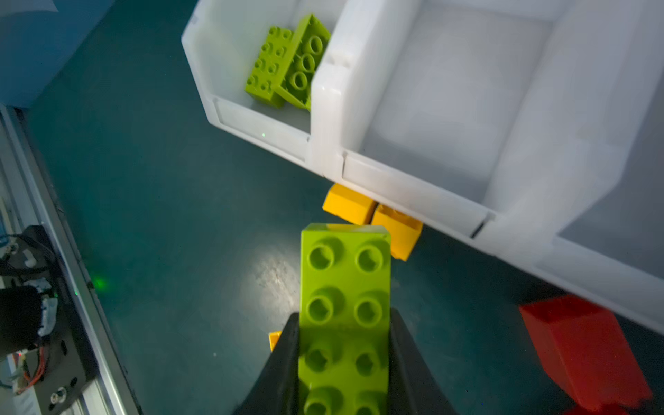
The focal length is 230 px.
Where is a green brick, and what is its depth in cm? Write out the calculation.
Location: (344, 303)
Opposite edges: (299, 319), (389, 321)
Apparent size = sqrt((389 - 299)**2 + (321 - 319)**2) = 90 px
Physical size ~ 2.9 cm
Distance from the camera = focal length * physical size / apparent size = 230 * 2.9 / 90 = 7.4 cm
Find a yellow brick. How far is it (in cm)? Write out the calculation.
Location: (347, 203)
Opposite edges: (327, 195), (371, 215)
Apparent size = sqrt((371 - 327)**2 + (215 - 195)**2) = 48 px
Physical size ~ 3.4 cm
Distance from the camera = focal length * physical size / apparent size = 230 * 3.4 / 48 = 16.3 cm
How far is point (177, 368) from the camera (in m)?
0.22
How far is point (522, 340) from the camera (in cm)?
15.5
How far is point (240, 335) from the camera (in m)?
0.21
